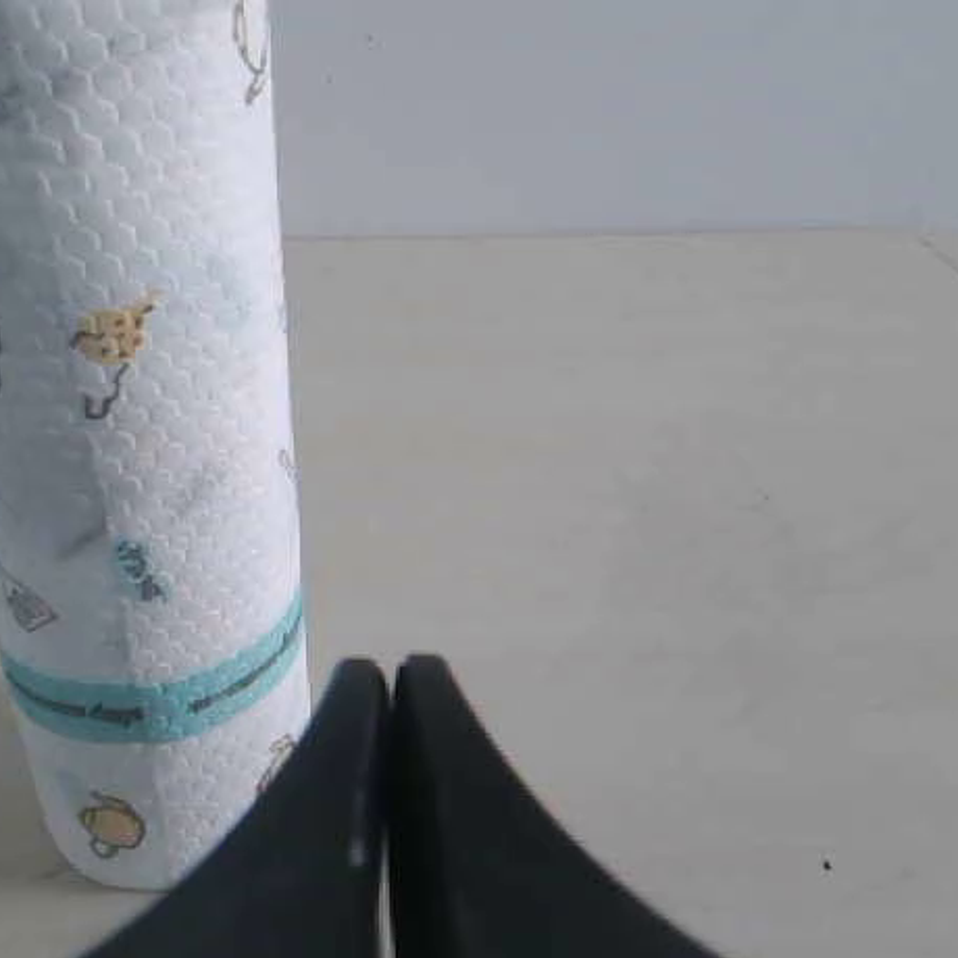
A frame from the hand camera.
The left/right displacement of the paper towel roll at pixel (113, 417) relative to the tool tip is 5.6 cm left.
The gripper's vertical error to the paper towel roll at pixel (113, 417), expressed in its own frame, is 0.7 cm up.
The z-distance from the camera to the paper towel roll at pixel (113, 417) is 20.8 cm.
